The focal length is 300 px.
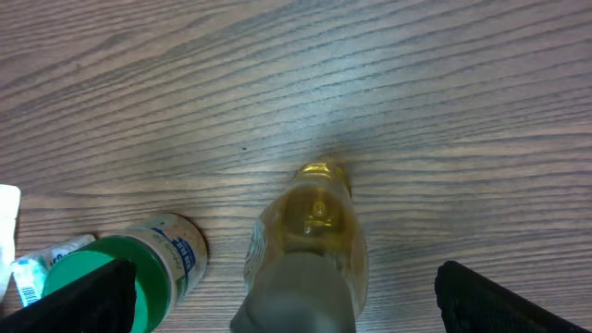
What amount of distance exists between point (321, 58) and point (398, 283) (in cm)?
17.8

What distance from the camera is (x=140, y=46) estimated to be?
0.775 ft

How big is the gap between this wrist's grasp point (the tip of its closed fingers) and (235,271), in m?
0.163

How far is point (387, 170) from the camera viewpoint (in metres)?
0.220

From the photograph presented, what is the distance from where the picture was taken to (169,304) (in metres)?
0.186

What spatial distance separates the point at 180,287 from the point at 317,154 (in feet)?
0.429

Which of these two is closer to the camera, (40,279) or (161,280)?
(161,280)

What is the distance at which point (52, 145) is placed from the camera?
0.254 m

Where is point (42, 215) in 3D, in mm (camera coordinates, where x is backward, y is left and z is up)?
(-262, 221, -45)

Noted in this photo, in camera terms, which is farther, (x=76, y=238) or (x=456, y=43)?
(x=76, y=238)

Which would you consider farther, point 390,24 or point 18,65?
point 18,65

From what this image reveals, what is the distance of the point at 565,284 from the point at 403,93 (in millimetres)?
177

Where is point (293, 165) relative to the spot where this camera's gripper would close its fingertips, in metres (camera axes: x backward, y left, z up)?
(-0.134, -0.001, 0.035)

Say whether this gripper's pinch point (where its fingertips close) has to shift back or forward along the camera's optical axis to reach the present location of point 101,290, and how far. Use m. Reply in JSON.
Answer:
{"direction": "back", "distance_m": 0.017}

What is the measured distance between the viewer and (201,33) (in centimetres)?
22.9

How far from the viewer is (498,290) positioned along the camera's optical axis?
71mm

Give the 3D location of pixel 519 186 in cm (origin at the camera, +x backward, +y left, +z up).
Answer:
(-20.9, -15.9, -1.5)

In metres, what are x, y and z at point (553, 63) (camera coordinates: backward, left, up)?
(-0.200, -0.175, 0.068)

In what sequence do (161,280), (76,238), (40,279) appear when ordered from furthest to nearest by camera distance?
(76,238) > (40,279) > (161,280)

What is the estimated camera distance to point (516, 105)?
0.205m

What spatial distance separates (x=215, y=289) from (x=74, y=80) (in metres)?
0.209

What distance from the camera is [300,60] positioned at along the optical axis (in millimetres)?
221

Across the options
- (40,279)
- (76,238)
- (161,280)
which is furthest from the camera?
(76,238)

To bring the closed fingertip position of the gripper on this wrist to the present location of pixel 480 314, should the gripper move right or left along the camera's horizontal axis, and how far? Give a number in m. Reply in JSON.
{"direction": "right", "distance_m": 0.047}

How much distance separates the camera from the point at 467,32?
0.205 m

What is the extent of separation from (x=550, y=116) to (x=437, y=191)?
90mm

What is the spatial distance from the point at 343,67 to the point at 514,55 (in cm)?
11.5
